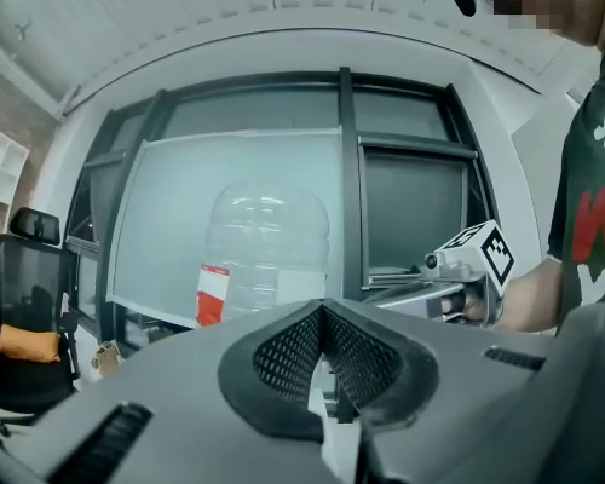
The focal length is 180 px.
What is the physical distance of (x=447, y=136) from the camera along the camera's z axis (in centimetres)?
103.5

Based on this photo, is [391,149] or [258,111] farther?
[258,111]

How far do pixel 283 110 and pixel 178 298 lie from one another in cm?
147.2

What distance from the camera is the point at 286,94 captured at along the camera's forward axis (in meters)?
1.173

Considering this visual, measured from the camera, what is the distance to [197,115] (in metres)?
1.258

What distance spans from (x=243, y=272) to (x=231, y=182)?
3.141 ft

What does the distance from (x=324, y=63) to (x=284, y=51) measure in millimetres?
316

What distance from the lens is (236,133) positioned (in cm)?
109.7

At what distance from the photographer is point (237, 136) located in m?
1.095

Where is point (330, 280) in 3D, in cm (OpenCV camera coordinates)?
(14.2, 19.6, 92.3)

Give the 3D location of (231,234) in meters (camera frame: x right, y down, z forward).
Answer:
(-0.111, -0.011, 0.280)

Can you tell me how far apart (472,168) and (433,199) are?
37.2 cm

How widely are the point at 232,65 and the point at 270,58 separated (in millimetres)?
325

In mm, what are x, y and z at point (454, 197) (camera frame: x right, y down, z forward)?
(1022, -270, 973)

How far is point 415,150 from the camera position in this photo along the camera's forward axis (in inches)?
35.30

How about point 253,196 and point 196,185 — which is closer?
point 253,196

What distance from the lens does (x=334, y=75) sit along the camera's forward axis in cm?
104.8

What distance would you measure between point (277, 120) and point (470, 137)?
1.426 meters

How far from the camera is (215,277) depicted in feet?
0.881

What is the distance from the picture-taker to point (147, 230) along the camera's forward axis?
1100 mm

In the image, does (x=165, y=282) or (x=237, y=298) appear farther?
(x=165, y=282)
